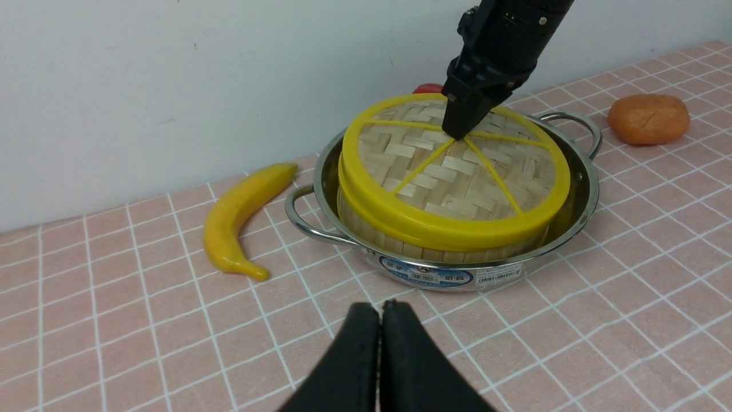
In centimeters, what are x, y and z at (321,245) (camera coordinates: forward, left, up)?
(54.0, 5.0, -3.5)

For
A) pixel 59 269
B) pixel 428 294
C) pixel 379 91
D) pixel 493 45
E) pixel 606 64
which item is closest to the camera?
pixel 493 45

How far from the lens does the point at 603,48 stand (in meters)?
0.783

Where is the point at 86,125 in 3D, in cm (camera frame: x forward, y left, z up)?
(54.4, 29.6, 9.1)

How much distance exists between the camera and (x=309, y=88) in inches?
24.36

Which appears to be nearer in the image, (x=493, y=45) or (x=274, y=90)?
(x=493, y=45)

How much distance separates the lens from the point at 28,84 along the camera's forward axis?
1.636ft

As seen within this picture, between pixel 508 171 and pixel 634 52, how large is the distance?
0.504 metres

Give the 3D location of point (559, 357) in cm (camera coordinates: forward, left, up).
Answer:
(42.8, -15.7, -12.0)

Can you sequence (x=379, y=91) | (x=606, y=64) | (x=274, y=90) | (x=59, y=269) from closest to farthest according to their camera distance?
1. (x=59, y=269)
2. (x=274, y=90)
3. (x=379, y=91)
4. (x=606, y=64)

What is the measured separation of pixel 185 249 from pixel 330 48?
0.908 ft

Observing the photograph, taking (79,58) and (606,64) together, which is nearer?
(79,58)

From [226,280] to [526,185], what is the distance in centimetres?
29.9

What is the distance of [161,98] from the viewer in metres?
0.557

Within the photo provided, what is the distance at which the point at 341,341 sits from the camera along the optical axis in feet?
0.313

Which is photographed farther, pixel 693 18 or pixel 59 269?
pixel 693 18

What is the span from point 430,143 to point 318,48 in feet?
0.658

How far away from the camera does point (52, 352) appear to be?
456 mm

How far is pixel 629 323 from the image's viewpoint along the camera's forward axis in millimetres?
450

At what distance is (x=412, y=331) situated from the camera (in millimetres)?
99

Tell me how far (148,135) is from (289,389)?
0.333 m

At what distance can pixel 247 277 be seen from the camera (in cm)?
51.2

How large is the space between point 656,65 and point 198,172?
0.714 metres
